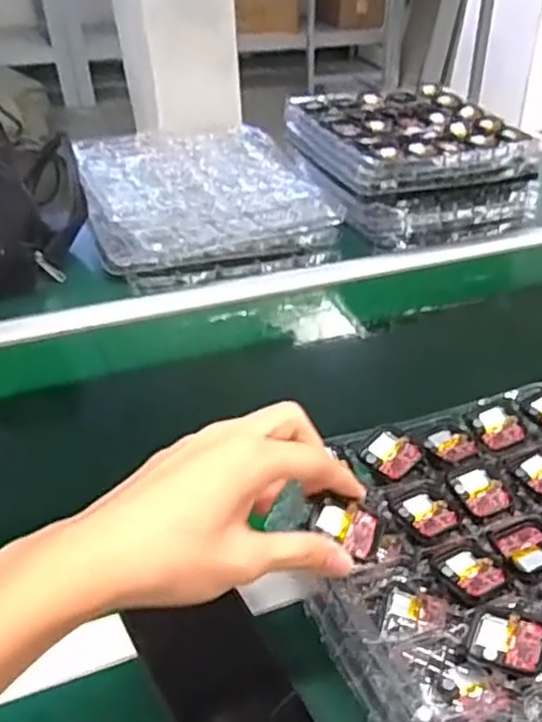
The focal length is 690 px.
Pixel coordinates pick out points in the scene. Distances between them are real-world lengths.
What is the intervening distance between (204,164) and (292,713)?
812mm

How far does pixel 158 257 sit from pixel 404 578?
1.800ft

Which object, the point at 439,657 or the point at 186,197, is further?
the point at 186,197

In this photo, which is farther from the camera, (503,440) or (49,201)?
(49,201)

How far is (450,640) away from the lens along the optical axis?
0.353 metres

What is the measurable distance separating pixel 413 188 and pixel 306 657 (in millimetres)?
664

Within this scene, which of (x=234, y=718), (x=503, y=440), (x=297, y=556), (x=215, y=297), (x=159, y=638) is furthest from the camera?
(x=215, y=297)

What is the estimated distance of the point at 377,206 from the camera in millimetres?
948

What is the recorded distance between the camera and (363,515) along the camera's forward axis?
386mm

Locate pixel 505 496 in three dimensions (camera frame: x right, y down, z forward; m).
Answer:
(0.160, 0.091, 0.445)

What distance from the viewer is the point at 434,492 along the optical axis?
0.450 meters

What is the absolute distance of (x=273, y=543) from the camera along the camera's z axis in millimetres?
335

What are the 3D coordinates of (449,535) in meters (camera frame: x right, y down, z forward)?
(0.115, 0.112, 0.421)

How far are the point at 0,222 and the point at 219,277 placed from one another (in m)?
0.245

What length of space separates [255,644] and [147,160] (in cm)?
76.9

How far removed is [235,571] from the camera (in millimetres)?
317

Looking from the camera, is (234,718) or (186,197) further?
(186,197)

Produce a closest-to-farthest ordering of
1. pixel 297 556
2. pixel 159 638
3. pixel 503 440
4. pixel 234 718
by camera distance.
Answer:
pixel 297 556 → pixel 234 718 → pixel 159 638 → pixel 503 440

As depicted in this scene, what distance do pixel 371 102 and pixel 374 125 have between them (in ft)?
0.306

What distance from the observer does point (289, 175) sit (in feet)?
3.346

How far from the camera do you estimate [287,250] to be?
3.008ft

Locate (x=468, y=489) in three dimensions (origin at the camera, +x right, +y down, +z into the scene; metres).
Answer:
(0.135, 0.087, 0.449)

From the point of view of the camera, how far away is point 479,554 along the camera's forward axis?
0.405 m
